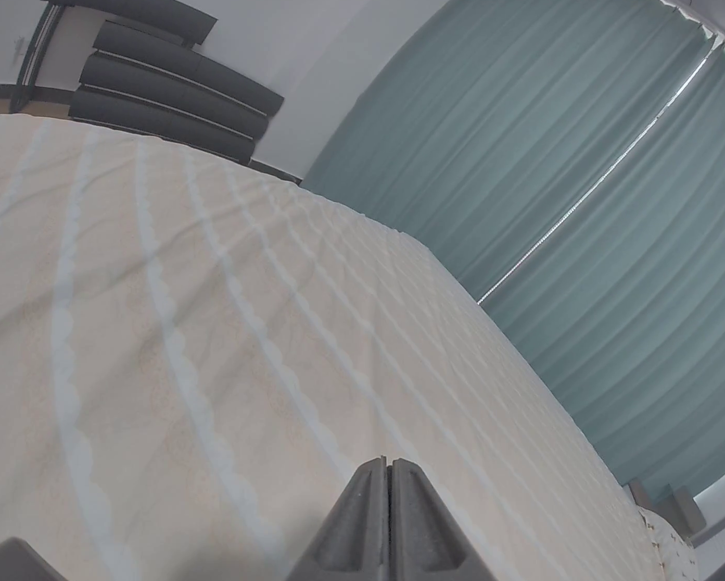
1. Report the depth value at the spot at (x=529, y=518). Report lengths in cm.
Roughly 23.1 cm
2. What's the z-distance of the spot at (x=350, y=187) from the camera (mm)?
Roughly 1865 mm
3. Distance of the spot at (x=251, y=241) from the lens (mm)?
Roughly 329 mm
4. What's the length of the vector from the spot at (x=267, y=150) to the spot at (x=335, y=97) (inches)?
Roughly 24.4 in
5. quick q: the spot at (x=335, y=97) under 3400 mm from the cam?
Yes
